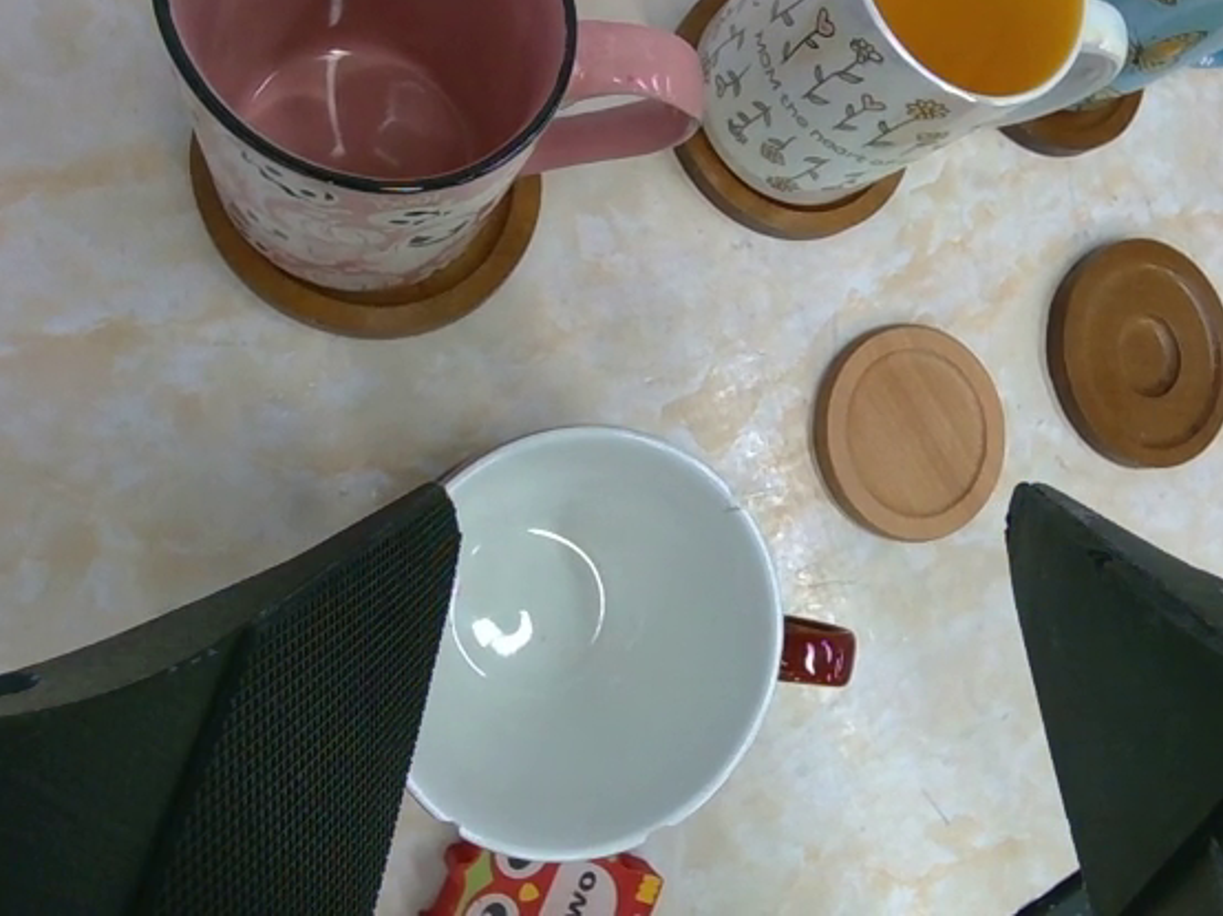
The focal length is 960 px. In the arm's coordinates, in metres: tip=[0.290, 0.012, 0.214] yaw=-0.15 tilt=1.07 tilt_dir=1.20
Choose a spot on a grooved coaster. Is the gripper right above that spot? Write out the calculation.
Grooved coaster: at (789, 221)
Going straight down, the gripper lands at: (533, 524)
Offset right in the picture ≈ 0.097 m
Offset up in the picture ≈ 0.118 m
Picture right, in the arm's axes = (cos(yaw), sin(yaw)) = (cos(-0.15), sin(-0.15)) = (0.989, -0.149)
Picture up, in the arm's axes = (-sin(yaw), cos(yaw)) = (0.149, 0.989)
Move = offset right * picture right + offset up * picture up = 0.097 * (0.989, -0.149) + 0.118 * (0.149, 0.989) = (0.114, 0.102) m
Target = tip + move = (0.290, 0.012) + (0.114, 0.102) = (0.404, 0.114) m
Length of the move = sqrt(0.114^2 + 0.102^2) = 0.153 m
Lined up (within 0.02 m)? 0.153 >= 0.02, so no
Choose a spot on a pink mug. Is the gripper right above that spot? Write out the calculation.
Pink mug: at (387, 49)
Going straight down, the gripper lands at: (533, 524)
Offset right in the picture ≈ -0.053 m
Offset up in the picture ≈ 0.152 m
Picture right, in the arm's axes = (cos(yaw), sin(yaw)) = (cos(-0.15), sin(-0.15)) = (0.989, -0.149)
Picture up, in the arm's axes = (-sin(yaw), cos(yaw)) = (0.149, 0.989)
Move = offset right * picture right + offset up * picture up = -0.053 * (0.989, -0.149) + 0.152 * (0.149, 0.989) = (-0.030, 0.158) m
Target = tip + move = (0.290, 0.012) + (-0.030, 0.158) = (0.260, 0.170) m
Length of the move = sqrt((-0.030)^2 + 0.158^2) = 0.161 m
Lined up (within 0.02 m)? 0.161 >= 0.02, so no
